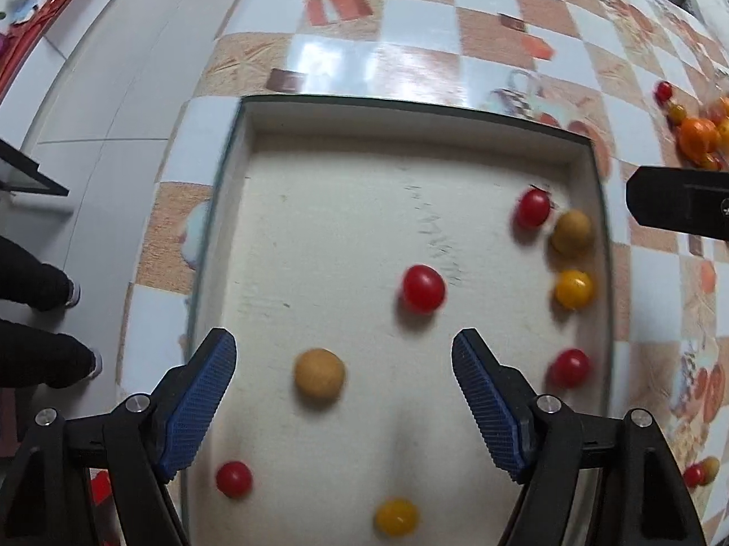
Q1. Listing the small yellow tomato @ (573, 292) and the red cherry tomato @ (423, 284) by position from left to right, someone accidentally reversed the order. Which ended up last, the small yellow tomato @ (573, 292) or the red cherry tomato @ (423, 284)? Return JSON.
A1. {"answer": "the red cherry tomato"}

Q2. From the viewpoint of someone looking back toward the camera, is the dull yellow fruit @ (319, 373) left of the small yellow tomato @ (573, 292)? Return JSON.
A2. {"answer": "no"}

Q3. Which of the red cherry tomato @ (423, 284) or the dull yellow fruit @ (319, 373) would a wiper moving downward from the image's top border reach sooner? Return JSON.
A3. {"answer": "the red cherry tomato"}

